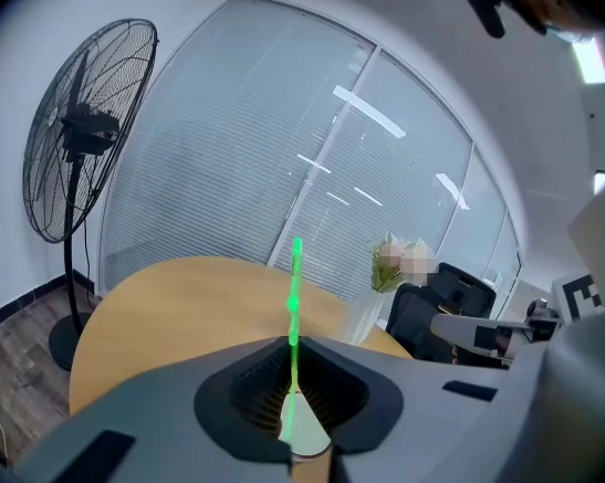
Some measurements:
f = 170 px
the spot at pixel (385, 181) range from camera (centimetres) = 93.2
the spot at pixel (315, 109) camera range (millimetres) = 787
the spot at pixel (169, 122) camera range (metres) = 0.654
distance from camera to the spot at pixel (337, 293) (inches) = 39.8
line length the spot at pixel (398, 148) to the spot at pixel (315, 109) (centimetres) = 55.6
